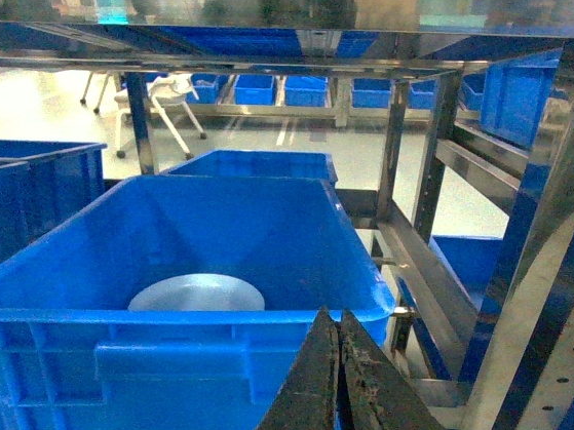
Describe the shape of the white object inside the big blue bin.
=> It is rounded, with an oval outline.
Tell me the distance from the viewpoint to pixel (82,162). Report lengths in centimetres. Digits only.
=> 109.0
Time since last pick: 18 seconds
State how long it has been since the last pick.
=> It has been 18 seconds since the last pick.
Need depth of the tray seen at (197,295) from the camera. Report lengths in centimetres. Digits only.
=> 63.3
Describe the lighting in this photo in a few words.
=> Bright and fairly even.
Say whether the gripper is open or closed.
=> It looks closed.
